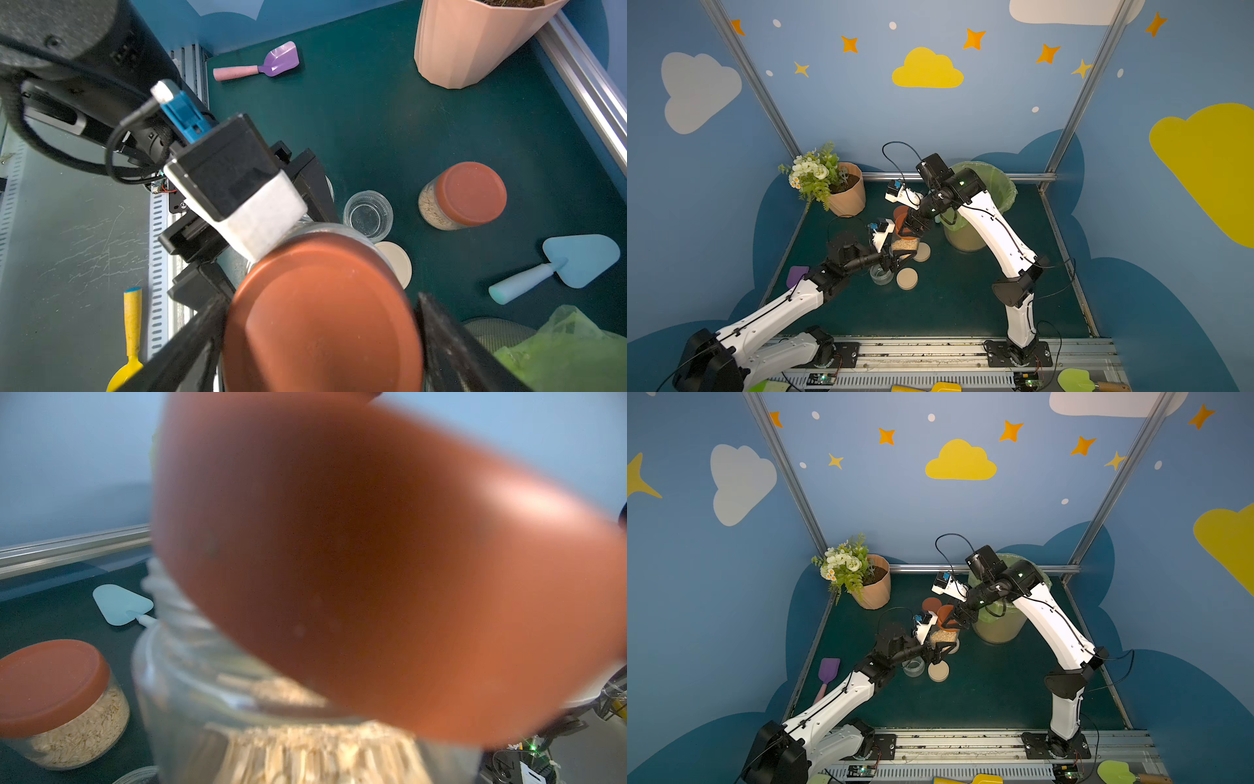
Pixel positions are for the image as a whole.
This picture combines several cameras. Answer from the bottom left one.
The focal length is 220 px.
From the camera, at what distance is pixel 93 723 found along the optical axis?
192mm

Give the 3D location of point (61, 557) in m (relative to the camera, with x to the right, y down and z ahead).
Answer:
(-0.395, -0.071, 0.349)

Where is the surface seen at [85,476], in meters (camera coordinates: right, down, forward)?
(-0.361, -0.193, 0.353)

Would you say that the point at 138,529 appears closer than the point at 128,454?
No

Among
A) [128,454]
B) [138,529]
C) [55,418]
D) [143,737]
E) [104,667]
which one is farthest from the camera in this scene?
[138,529]

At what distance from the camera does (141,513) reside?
0.45 meters

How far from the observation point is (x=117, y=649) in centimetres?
32.6

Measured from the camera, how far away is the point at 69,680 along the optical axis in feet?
0.61

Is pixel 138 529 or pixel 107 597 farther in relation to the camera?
pixel 138 529

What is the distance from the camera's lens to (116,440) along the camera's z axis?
364 mm

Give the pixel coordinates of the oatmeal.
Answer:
(322, 758)

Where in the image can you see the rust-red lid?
(356, 562)

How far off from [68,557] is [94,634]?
0.13 m

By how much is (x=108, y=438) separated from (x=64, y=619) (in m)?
0.28

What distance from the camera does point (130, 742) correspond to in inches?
9.98

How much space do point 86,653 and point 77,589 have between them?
10.63 inches

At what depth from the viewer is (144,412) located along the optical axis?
0.38 metres

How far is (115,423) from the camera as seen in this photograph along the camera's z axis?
0.35 meters

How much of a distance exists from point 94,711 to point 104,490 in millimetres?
373
